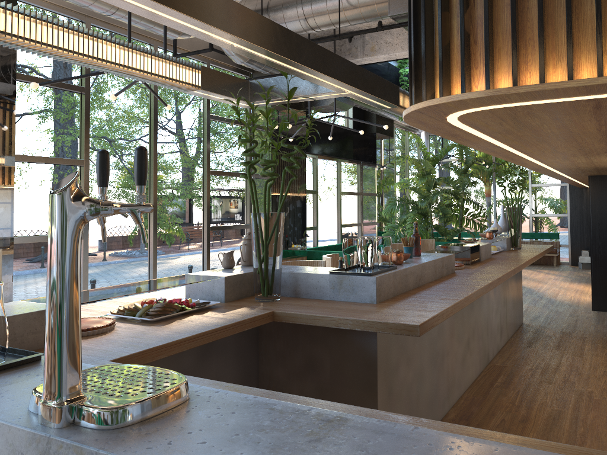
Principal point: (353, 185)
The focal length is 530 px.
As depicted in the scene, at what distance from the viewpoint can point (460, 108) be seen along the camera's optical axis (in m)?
2.32

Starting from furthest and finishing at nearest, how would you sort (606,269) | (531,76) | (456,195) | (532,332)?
(456,195)
(606,269)
(532,332)
(531,76)

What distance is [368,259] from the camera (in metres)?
3.05

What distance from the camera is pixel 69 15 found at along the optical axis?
5.73 m

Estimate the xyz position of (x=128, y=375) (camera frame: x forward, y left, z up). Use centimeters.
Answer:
(116, 49, -42)

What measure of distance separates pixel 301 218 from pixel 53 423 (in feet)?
26.6

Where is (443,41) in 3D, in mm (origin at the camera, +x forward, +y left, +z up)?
(2259, -385, 617)

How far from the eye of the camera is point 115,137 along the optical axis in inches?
247

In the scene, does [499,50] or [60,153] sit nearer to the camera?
[499,50]

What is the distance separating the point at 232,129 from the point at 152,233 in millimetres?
2202

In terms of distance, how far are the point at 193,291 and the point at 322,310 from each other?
2.90 ft

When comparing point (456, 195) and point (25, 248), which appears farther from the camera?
point (456, 195)

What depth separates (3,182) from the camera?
15.5 feet

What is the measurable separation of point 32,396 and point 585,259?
533 inches

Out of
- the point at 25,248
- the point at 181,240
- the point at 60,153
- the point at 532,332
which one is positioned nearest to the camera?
the point at 25,248

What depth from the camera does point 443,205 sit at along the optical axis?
37.7 ft

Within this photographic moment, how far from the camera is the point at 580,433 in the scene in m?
3.67

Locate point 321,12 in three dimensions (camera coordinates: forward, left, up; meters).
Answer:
(5.49, 0.34, 1.80)

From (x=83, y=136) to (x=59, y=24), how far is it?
386 cm

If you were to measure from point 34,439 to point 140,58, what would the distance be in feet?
7.34

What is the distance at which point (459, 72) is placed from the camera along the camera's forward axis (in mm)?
2257

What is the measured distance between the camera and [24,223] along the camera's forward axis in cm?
530
